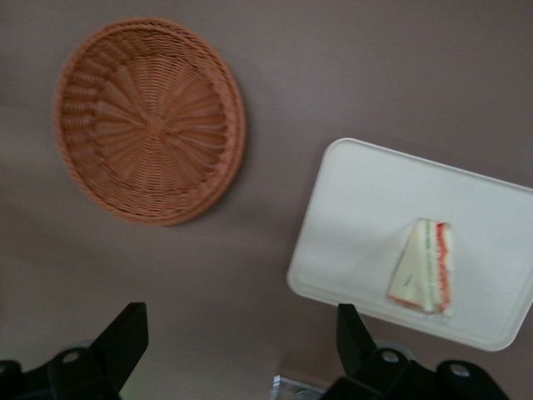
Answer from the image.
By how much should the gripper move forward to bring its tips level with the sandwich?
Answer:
approximately 335 mm
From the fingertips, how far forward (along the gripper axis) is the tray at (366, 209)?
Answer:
approximately 346 mm
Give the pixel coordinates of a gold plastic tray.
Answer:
The camera can't see the gold plastic tray from here.
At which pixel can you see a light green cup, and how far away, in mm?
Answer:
I can't tell, because I don't see any light green cup.
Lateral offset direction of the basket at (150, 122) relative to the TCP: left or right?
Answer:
left
